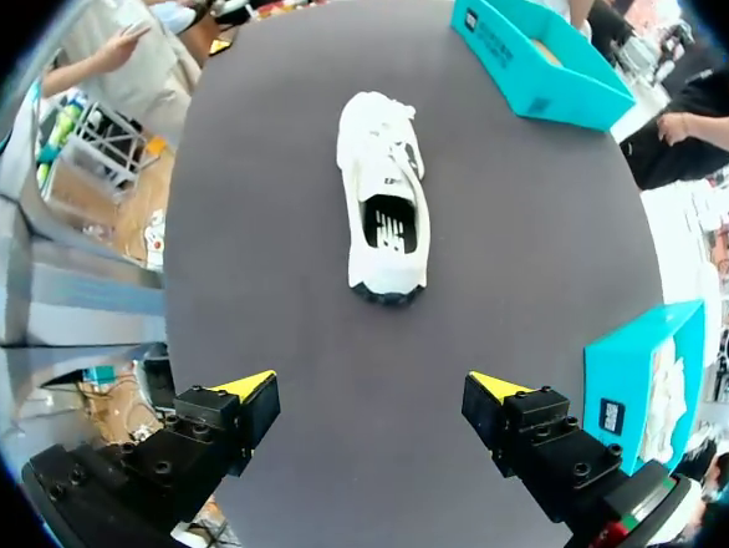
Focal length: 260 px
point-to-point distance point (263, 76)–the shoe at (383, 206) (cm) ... 43.6
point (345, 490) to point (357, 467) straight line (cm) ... 4.8
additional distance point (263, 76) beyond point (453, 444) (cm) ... 11.5
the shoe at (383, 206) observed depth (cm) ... 25.4
